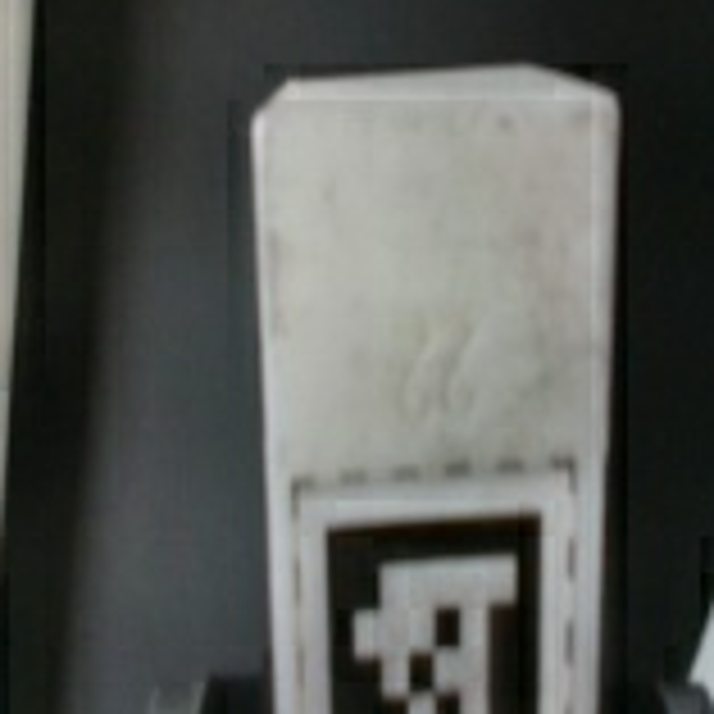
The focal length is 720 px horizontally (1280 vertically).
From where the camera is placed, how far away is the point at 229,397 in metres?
0.131

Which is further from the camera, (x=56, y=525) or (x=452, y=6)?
(x=56, y=525)

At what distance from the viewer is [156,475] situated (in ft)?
0.447

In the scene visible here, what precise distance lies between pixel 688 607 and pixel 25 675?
0.422 feet

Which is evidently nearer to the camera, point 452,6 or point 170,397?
point 452,6

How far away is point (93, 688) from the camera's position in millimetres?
148

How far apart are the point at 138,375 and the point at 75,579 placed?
29 mm

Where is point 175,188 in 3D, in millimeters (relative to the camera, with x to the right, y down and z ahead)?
(-31, -16, 125)

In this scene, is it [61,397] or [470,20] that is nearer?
[470,20]

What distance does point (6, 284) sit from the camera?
130 mm

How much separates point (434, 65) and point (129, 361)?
0.063 m

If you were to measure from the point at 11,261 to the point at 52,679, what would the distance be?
0.165ft

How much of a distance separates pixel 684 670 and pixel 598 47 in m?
0.063

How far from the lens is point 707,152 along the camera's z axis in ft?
0.357

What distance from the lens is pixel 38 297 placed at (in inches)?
5.26

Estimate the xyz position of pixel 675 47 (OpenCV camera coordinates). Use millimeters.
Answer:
(48, -26, 107)

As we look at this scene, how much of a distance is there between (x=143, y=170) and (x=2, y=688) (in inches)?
2.84

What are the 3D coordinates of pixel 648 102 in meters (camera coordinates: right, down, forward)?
(0.045, -0.022, 0.109)

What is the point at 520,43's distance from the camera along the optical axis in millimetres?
111

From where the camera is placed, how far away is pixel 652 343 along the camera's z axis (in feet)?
0.379

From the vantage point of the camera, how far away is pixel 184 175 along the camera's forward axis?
4.90 inches
